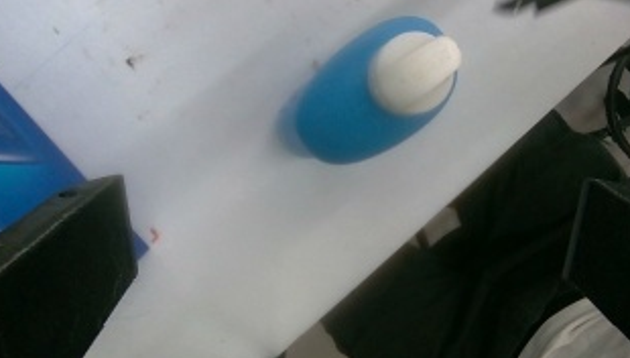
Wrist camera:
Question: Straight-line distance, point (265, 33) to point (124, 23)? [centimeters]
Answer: 10.7 cm.

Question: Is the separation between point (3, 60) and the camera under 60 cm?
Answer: Yes.

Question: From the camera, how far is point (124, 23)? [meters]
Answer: 0.332 m.

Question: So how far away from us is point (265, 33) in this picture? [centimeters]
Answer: 34.9 cm.

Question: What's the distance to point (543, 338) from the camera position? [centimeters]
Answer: 48.4 cm.

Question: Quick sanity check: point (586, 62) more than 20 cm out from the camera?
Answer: Yes.

